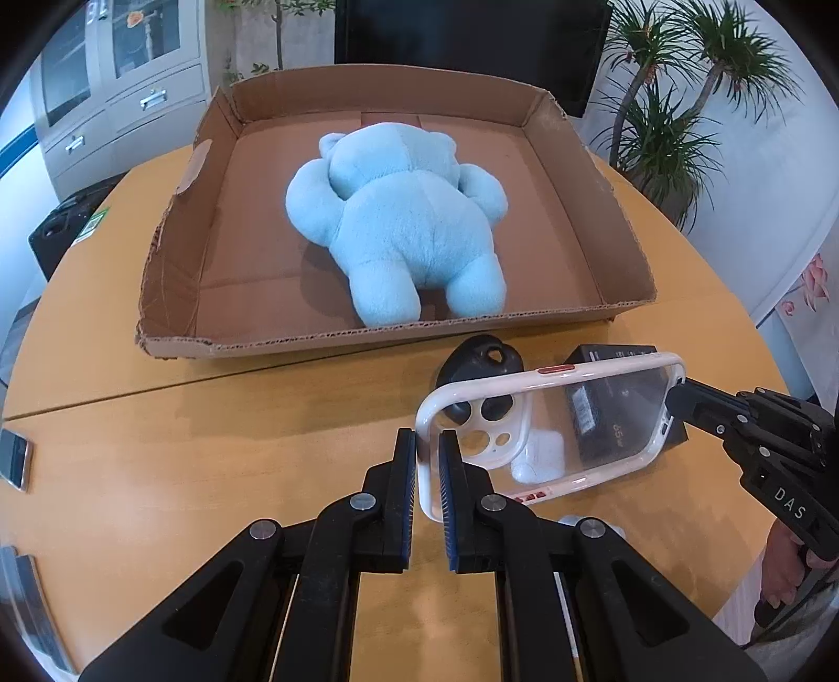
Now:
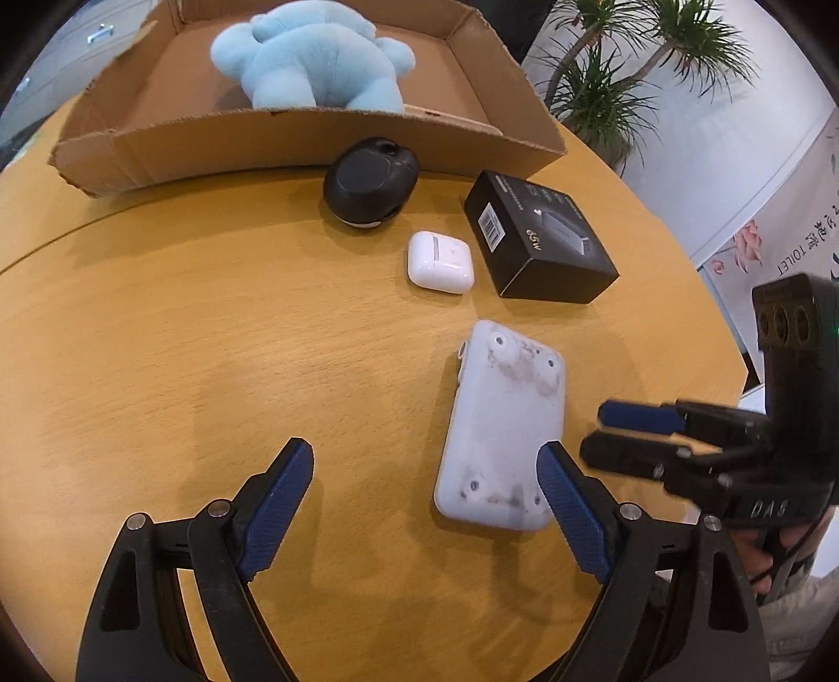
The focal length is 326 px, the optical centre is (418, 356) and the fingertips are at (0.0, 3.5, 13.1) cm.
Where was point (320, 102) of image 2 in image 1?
[421, 289]
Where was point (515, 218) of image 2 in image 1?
[605, 408]
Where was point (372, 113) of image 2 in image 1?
[479, 320]
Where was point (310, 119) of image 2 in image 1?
[418, 329]
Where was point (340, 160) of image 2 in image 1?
[450, 371]
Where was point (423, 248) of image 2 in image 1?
[526, 455]
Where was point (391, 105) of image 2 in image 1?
[494, 293]
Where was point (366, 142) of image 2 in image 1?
[473, 346]
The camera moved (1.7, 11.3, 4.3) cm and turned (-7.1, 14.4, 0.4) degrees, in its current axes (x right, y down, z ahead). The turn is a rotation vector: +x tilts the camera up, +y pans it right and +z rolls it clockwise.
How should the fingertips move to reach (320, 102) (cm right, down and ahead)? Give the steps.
Same point in image 1: (421, 289)
Lens distortion: too large to triangulate
Depth by eye ~ 18.3 cm
Right of the camera ~ -7.4 cm
Down from the camera ~ -19.3 cm
Offset = (right, down, depth) - fingertips = (-7.4, -19.3, 18.3) - (0.0, 3.5, 13.1) = (-7.4, -22.8, 5.2) cm
Is that point where the fingertips would close? no
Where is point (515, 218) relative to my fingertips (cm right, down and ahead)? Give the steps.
Same point in image 1: (605, 408)
Lens distortion: too large to triangulate
Depth by eye ~ 21.3 cm
Right of the camera ~ 7.0 cm
Down from the camera ~ -10.0 cm
Offset = (right, down, depth) - fingertips = (7.0, -10.0, 21.3) - (0.0, 3.5, 13.1) = (7.0, -13.5, 8.2) cm
Is that point where the fingertips would close? no
